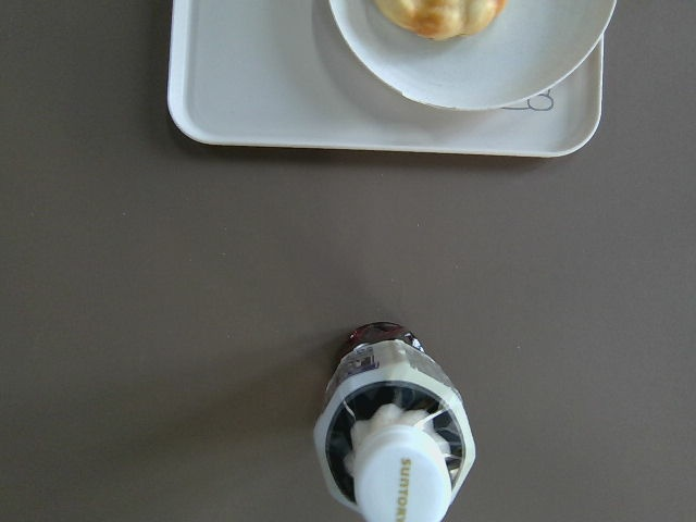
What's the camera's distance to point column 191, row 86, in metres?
0.372 metres
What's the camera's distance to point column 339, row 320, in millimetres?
366 millimetres
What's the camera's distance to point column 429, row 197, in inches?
14.4 inches
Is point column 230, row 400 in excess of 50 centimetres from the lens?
no
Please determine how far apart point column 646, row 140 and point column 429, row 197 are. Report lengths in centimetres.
16.1 centimetres
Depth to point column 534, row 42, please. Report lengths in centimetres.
35.9 centimetres
